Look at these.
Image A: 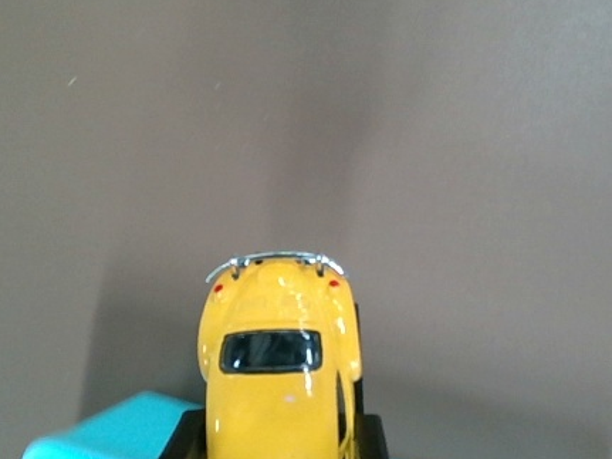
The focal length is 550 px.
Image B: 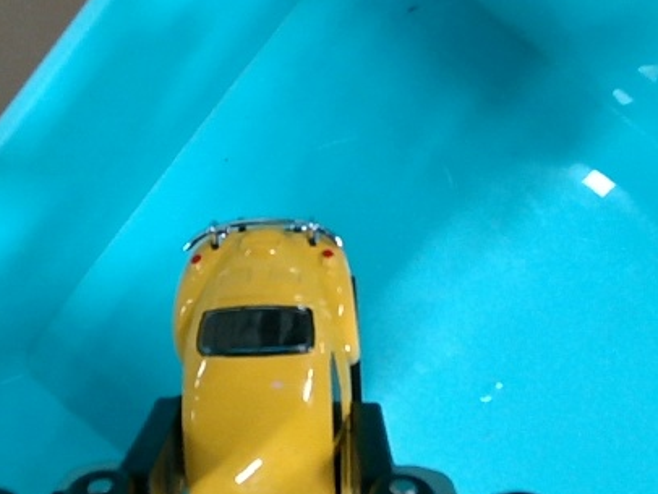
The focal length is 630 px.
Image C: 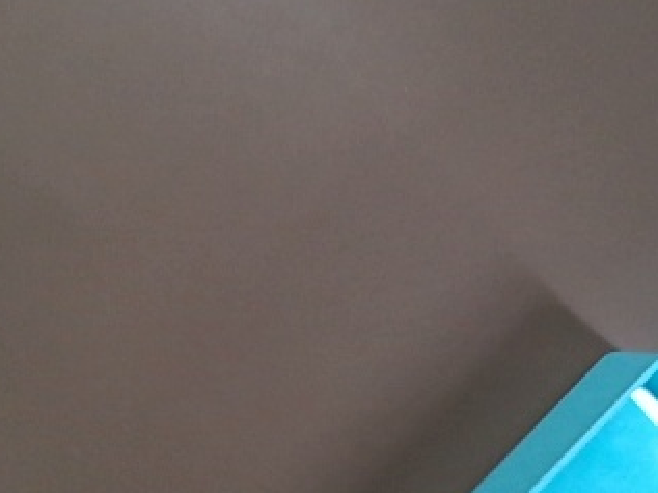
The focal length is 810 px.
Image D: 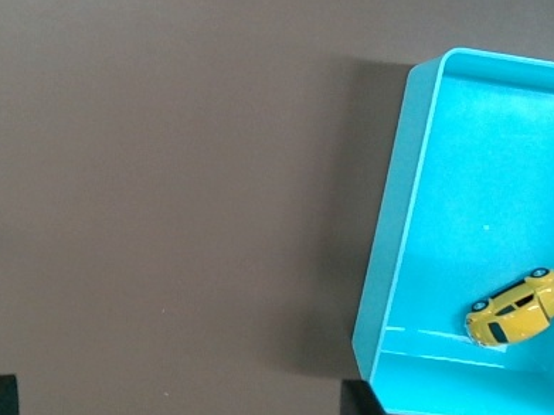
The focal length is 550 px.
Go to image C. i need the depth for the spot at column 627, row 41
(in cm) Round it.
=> 50
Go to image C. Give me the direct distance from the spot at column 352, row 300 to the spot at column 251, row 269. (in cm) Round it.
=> 7
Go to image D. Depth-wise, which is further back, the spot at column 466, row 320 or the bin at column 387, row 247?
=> spot at column 466, row 320
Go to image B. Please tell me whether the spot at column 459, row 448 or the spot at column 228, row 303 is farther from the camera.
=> spot at column 459, row 448
